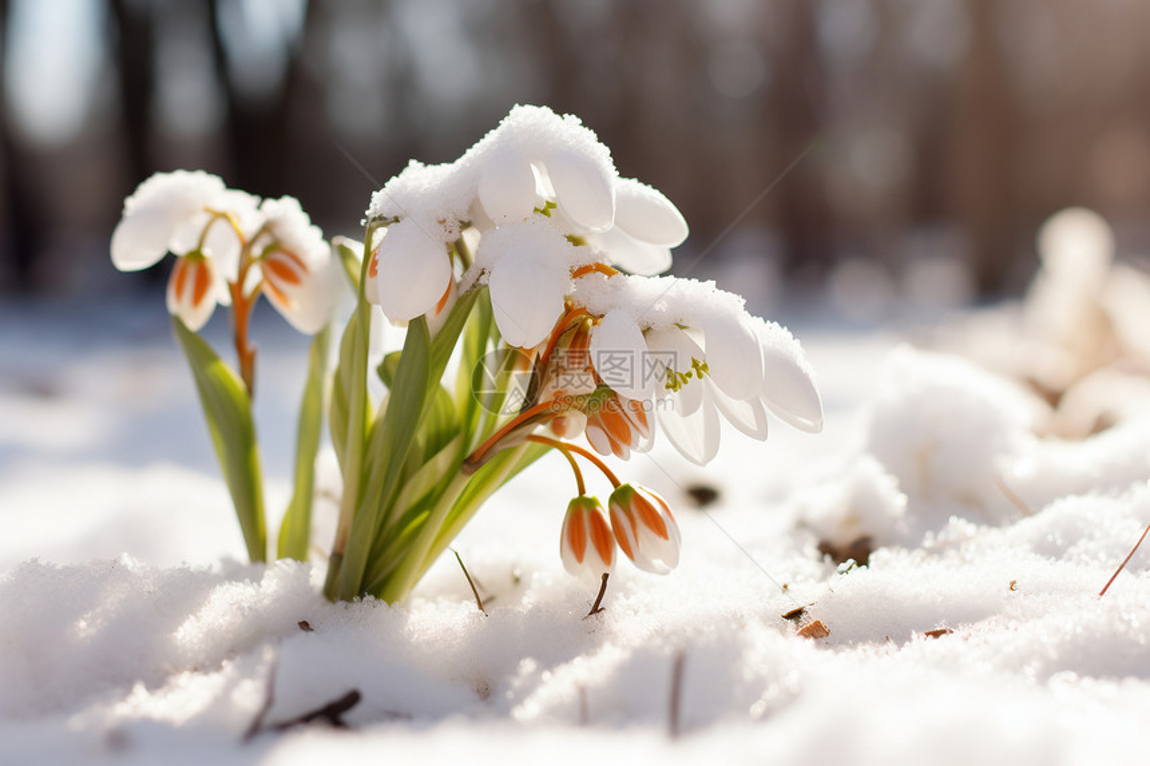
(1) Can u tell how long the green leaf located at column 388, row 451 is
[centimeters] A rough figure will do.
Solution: 7 centimetres
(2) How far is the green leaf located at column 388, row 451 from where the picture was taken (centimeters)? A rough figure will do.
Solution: 31 centimetres
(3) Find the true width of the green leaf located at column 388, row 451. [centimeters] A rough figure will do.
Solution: 1 centimetre
